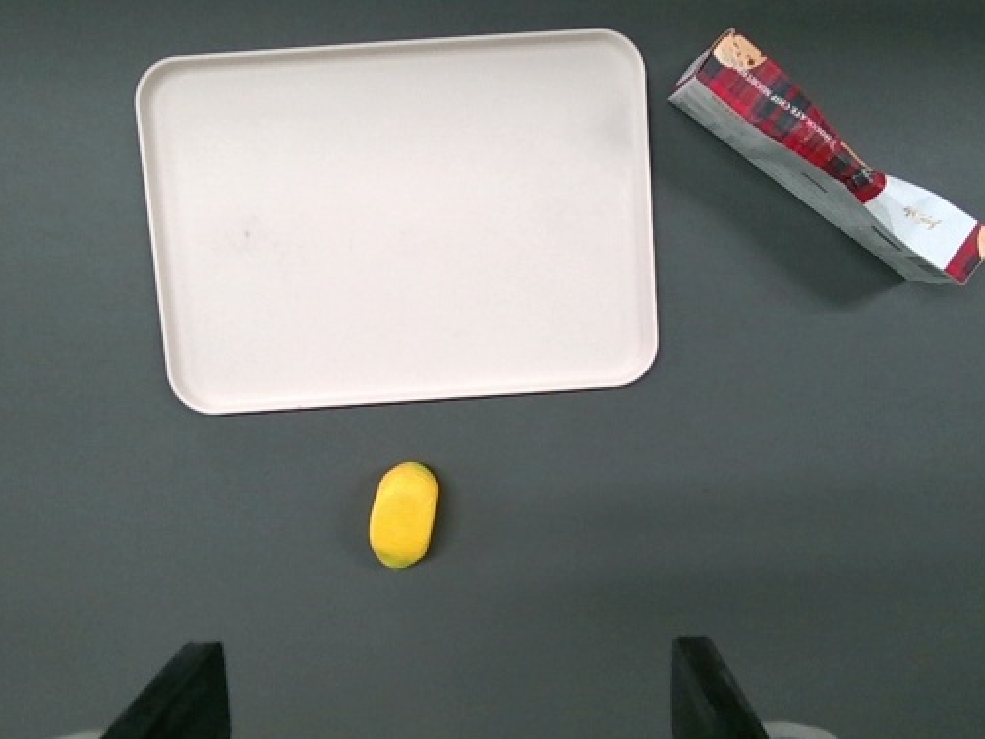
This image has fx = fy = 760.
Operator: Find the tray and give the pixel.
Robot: (x=398, y=213)
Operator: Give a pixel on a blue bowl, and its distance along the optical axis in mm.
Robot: I don't see a blue bowl.
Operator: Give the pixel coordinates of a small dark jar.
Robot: This image doesn't seem to have a small dark jar in it.
